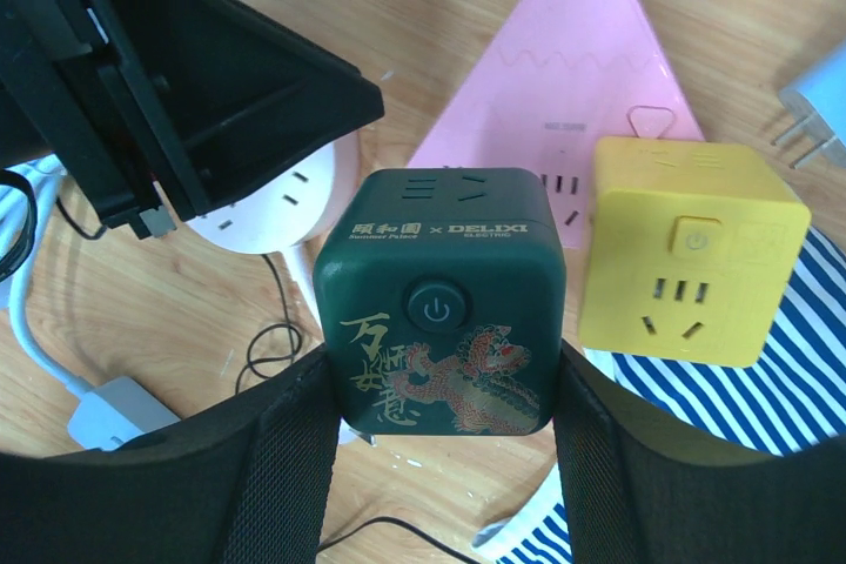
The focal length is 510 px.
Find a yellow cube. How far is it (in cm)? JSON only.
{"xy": [699, 214], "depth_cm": 14.4}
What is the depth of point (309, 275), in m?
0.271
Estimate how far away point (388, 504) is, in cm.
31.9
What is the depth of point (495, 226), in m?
0.111
